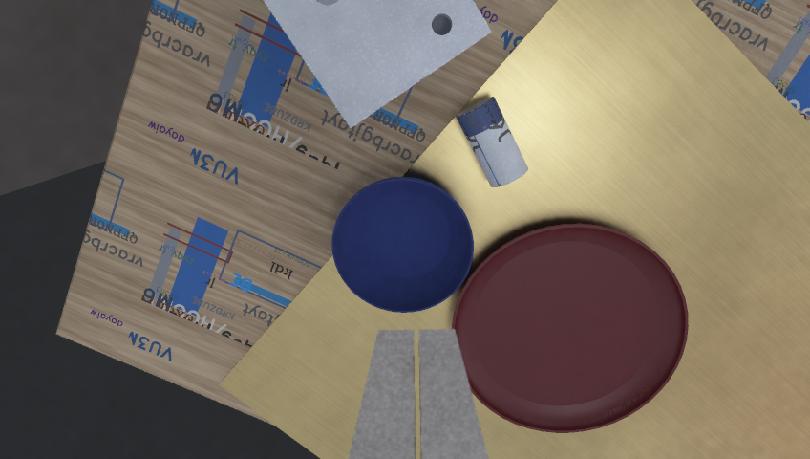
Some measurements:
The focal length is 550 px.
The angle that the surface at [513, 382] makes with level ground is 0 deg.
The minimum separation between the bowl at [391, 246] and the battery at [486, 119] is 2 cm.
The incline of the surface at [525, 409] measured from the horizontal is 25 deg.
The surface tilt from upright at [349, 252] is 39 deg.
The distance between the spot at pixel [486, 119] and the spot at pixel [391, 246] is 11 cm.
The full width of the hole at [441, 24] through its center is 1 cm.
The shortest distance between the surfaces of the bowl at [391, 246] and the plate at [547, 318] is 1 cm.
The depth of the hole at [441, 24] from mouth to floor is 2 cm.
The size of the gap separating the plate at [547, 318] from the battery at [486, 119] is 4 cm.
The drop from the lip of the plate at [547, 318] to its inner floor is 1 cm.
